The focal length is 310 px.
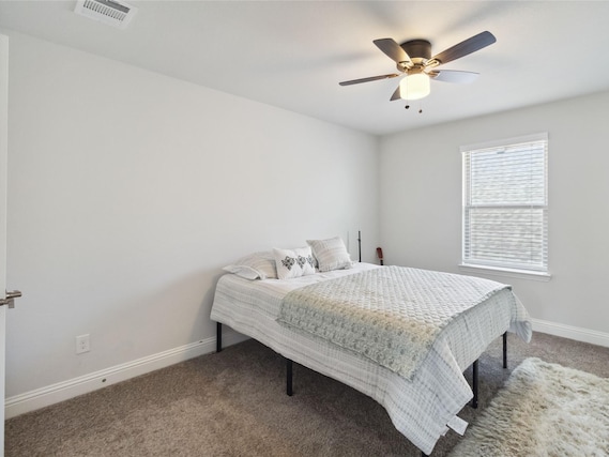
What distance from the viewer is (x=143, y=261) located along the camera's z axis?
2.58 metres

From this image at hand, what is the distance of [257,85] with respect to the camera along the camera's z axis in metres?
2.81

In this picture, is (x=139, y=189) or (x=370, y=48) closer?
(x=370, y=48)

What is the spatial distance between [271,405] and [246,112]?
2.58 metres

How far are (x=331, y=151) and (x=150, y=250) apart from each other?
94.6 inches

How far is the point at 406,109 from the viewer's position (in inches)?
134

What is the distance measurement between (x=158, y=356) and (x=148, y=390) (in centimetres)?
34

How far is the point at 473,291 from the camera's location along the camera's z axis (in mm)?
2206

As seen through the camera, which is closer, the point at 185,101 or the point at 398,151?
the point at 185,101

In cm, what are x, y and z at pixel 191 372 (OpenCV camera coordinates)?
(-91, 117, 259)

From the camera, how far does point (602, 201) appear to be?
9.41 ft

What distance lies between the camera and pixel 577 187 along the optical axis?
3.00 meters

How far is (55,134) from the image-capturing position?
2.20m

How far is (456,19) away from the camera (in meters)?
1.81

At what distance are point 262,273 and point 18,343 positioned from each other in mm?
1639

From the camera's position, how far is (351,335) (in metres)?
1.81

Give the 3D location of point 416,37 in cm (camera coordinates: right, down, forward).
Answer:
(73, -123, 199)

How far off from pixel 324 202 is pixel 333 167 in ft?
1.59

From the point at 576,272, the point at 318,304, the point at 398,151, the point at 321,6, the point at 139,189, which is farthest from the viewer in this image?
the point at 398,151

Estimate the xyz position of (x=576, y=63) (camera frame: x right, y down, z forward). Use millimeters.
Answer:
(2063, -1250, 2291)

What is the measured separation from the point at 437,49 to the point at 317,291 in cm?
189

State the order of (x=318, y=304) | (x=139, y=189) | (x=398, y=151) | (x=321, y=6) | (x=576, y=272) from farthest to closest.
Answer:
(x=398, y=151)
(x=576, y=272)
(x=139, y=189)
(x=318, y=304)
(x=321, y=6)

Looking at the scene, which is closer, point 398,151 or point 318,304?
point 318,304
